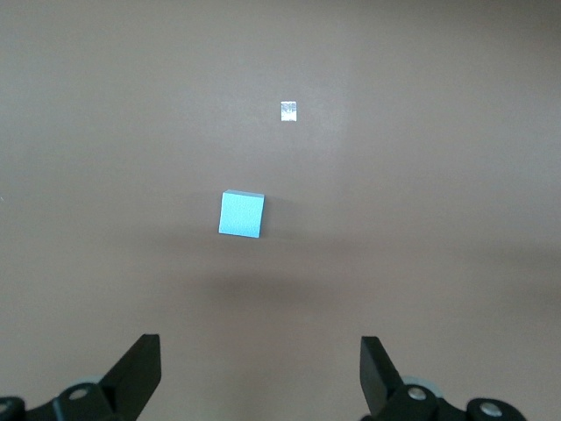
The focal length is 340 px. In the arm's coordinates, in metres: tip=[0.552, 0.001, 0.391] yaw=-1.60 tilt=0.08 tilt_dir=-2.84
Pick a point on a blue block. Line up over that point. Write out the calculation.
Blue block: at (242, 206)
Where the gripper would land: (270, 211)
Offset right in the image ≈ -0.041 m
Offset up in the image ≈ 0.018 m
Image right, in the arm's axes = (cos(yaw), sin(yaw)) = (cos(-1.60), sin(-1.60)) = (-0.029, -1.000)
Image up, in the arm's axes = (-sin(yaw), cos(yaw)) = (1.000, -0.029)
Move = offset right * image right + offset up * image up = -0.041 * (-0.029, -1.000) + 0.018 * (1.000, -0.029) = (0.019, 0.040) m
Target = tip + move = (0.552, 0.001) + (0.019, 0.040) = (0.571, 0.041) m
Distance to move = sqrt(0.019^2 + 0.040^2) = 0.044 m
Lined up already (within 0.02 m)? 0.044 >= 0.02, so no
